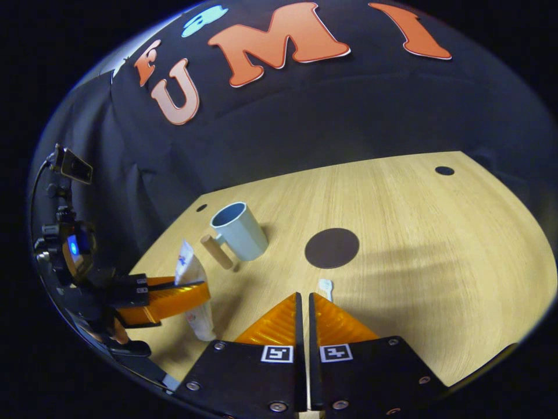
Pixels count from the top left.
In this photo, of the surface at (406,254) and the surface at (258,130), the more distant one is the surface at (258,130).
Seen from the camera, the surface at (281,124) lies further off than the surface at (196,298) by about 33.6 cm.
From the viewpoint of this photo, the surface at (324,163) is 53.9 cm away.
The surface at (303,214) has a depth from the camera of 36.7 cm.
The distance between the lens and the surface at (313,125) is 46.0 cm.
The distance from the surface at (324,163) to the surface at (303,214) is 25.7 cm.
